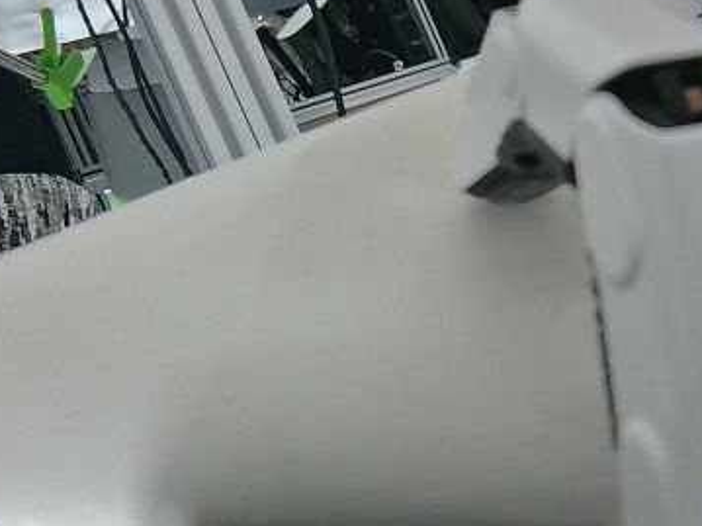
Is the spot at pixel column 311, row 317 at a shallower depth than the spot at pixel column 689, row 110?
No.
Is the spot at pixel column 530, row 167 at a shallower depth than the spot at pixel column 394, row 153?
Yes.
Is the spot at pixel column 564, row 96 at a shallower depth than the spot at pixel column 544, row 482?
Yes.
